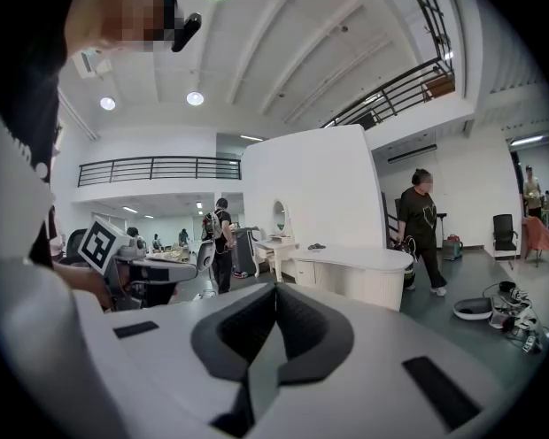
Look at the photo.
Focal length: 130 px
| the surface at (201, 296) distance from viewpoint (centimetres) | 197 |
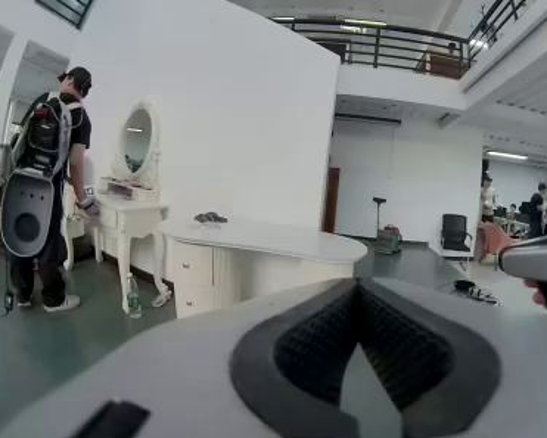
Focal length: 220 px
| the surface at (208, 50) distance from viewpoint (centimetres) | 168 |
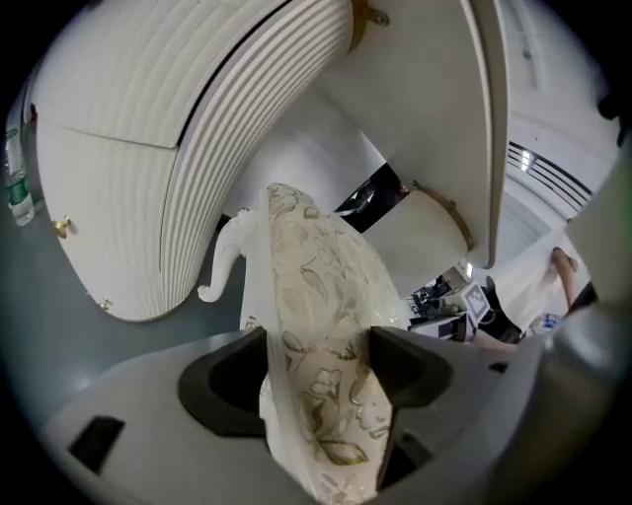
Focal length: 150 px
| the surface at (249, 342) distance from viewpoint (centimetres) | 6 |
